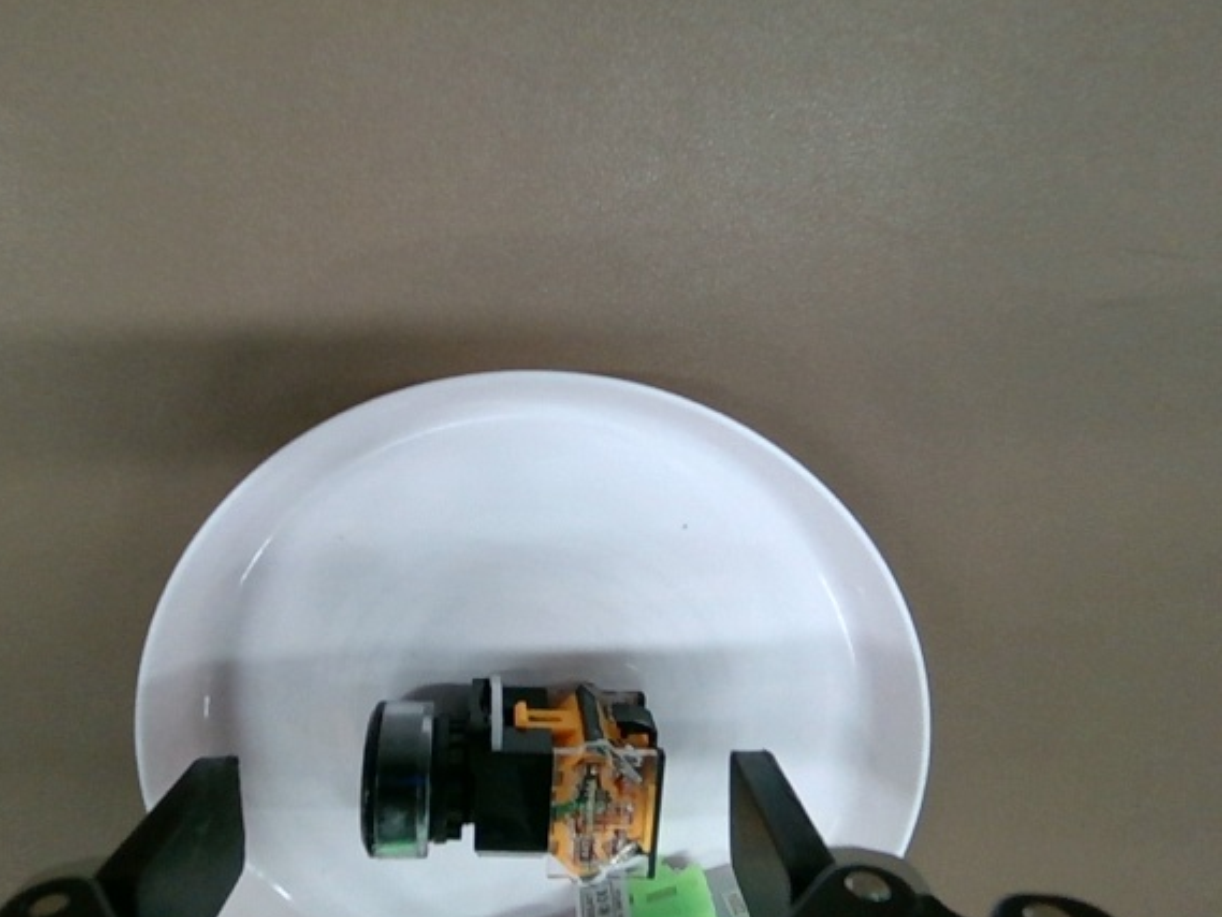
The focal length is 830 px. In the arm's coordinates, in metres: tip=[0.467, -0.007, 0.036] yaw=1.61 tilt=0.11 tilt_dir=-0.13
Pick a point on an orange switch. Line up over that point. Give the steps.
Orange switch: pixel (516, 774)
Going straight down, the gripper lands at: (490, 718)
Error right in the image ≈ 0.006 m
Error up in the image ≈ -0.009 m
Image right, in the arm's axes = (cos(yaw), sin(yaw)) = (cos(1.61), sin(1.61)) = (-0.039, 0.999)
Image up, in the arm's axes = (-sin(yaw), cos(yaw)) = (-0.999, -0.039)
Move = error right × image right + error up × image up = 0.006 × (-0.039, 0.999) + (-0.009) × (-0.999, -0.039) = (0.009, 0.006) m
Target = tip + move = (0.467, -0.007) + (0.009, 0.006) = (0.476, -0.001) m
Length of the move = √(0.009² + 0.006²) = 0.011 m
Lined up already (within 0.02 m)? 0.011 < 0.02, so yes
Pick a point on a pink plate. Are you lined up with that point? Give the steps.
Pink plate: pixel (495, 507)
Going straight down, the gripper lands at: (490, 718)
Error right in the image ≈ 0.001 m
Error up in the image ≈ 0.042 m
Image right, in the arm's axes = (cos(yaw), sin(yaw)) = (cos(1.61), sin(1.61)) = (-0.039, 0.999)
Image up, in the arm's axes = (-sin(yaw), cos(yaw)) = (-0.999, -0.039)
Move = error right × image right + error up × image up = 0.001 × (-0.039, 0.999) + 0.042 × (-0.999, -0.039) = (-0.042, -0.001) m
Target = tip + move = (0.467, -0.007) + (-0.042, -0.001) = (0.425, -0.008) m
Length of the move = √((-0.042)² + (-0.001)²) = 0.042 m
Lined up (within 0.02 m)? 0.042 ≥ 0.02, so no
